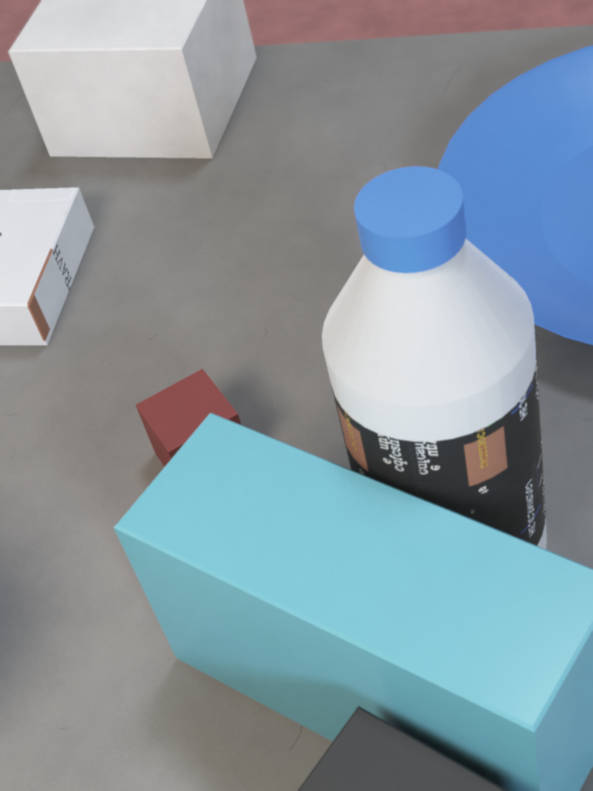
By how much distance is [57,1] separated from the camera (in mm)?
653

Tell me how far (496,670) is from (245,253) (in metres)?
0.30

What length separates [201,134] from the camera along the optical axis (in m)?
0.64

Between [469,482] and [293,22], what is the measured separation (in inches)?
77.15

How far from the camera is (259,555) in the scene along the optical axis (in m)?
0.38

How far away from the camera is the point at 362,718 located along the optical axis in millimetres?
366

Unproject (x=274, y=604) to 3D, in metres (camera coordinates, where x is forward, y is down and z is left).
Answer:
(0.370, 0.060, 0.006)

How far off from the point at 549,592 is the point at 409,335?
0.08 m

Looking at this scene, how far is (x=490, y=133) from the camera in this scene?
59.6 centimetres

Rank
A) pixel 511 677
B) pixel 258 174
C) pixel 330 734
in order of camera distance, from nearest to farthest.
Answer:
1. pixel 511 677
2. pixel 330 734
3. pixel 258 174

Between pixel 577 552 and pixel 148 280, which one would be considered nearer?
pixel 577 552

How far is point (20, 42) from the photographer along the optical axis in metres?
0.63

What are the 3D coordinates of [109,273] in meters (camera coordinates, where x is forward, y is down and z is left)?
(0.607, -0.058, 0.088)

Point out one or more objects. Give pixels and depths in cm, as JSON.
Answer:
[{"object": "bottle", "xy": [437, 360], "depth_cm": 36.4}]

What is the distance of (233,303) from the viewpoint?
1.894ft

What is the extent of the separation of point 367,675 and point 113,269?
0.978 feet

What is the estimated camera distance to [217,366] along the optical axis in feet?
1.81

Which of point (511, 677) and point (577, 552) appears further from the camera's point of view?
point (577, 552)
